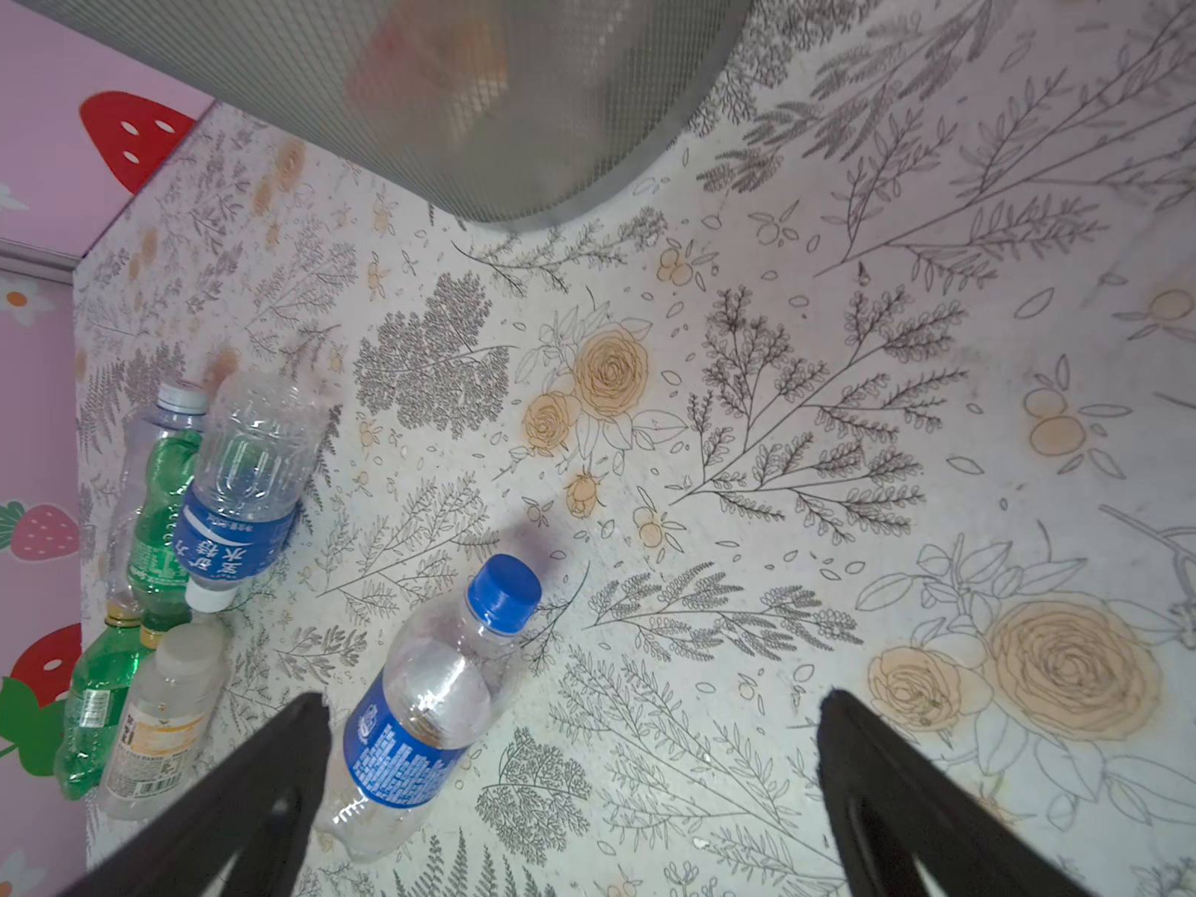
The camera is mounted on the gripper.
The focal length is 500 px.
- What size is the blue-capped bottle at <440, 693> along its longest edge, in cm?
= 15.0
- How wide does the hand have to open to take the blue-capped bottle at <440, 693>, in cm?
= 5.2
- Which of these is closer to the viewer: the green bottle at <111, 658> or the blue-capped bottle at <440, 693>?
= blue-capped bottle
